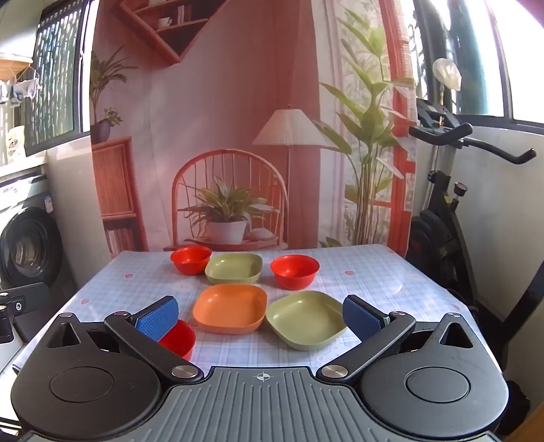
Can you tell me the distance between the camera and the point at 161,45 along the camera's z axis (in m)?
0.67

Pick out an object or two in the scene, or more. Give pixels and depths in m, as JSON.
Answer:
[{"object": "orange plate", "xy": [230, 308], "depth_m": 0.541}, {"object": "printed backdrop", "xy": [238, 119], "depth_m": 0.777}, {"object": "black exercise bike", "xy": [452, 218], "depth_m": 0.750}, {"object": "table", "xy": [374, 272], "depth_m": 0.646}]

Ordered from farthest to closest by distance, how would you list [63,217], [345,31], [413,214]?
[63,217] > [413,214] > [345,31]

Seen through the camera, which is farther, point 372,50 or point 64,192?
point 64,192

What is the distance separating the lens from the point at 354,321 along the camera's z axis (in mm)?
110

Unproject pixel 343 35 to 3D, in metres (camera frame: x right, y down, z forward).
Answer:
(0.293, -0.709, 0.648)

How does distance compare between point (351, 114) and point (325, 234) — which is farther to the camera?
point (325, 234)

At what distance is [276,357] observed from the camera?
410mm

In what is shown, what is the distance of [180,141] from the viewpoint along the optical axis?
31.66 inches

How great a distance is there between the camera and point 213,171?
844mm

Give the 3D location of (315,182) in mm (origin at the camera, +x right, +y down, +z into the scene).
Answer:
(192, -194, 860)

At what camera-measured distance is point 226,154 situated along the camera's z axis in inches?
32.40

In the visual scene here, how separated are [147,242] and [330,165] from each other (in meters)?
0.75

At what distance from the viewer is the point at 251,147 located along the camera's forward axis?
32.03 inches

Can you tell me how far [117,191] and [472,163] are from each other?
146.0 cm

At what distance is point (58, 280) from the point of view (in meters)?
1.28

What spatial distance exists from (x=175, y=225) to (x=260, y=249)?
332 millimetres

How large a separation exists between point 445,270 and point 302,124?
0.76 meters
